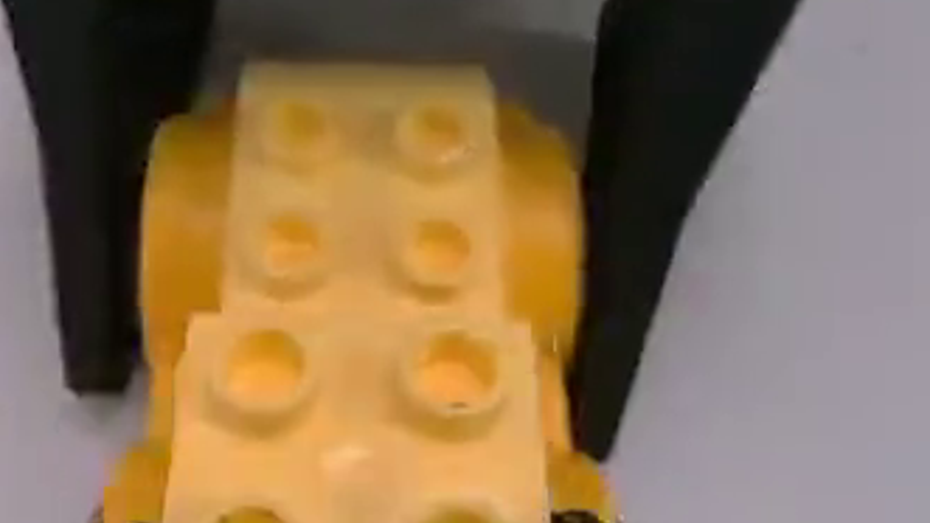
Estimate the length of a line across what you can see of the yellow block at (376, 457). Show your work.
Actual size ≈ 3.2 cm
Opposite edges: (168, 456), (548, 458)
Size in pixels = √((548 - 168)² + (458 - 456)²) = 380 px
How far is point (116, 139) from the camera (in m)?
0.139
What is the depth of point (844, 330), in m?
0.169
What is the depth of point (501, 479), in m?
0.091
